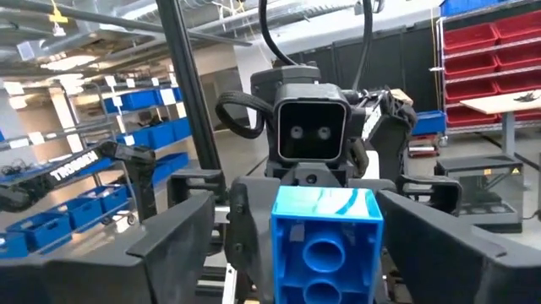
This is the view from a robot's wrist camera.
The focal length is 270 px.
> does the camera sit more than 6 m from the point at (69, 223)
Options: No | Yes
No
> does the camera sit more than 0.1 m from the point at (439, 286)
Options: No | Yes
No
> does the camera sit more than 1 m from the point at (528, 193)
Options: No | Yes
Yes
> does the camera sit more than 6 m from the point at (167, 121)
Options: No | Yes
No
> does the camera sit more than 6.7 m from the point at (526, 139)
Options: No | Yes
No
